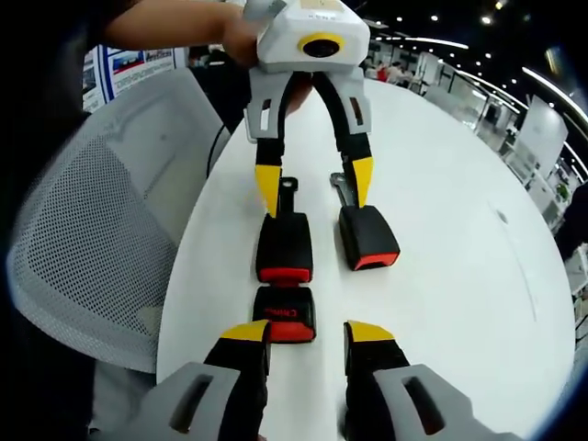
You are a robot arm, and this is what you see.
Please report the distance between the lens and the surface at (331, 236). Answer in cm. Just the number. 22.0
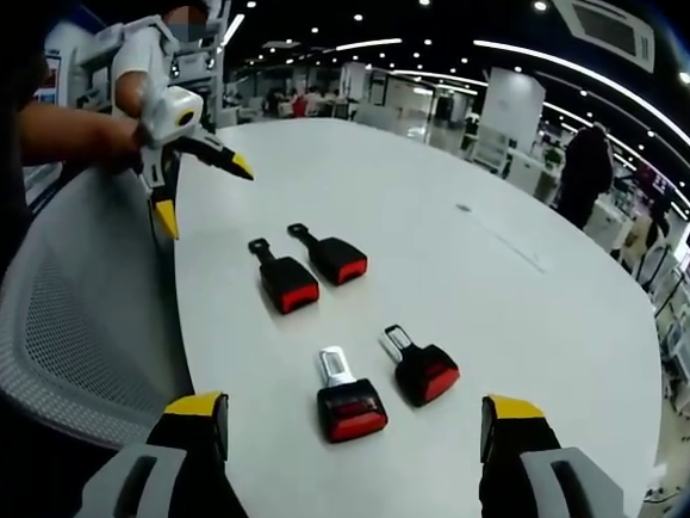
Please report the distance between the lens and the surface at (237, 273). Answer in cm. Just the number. 32.3
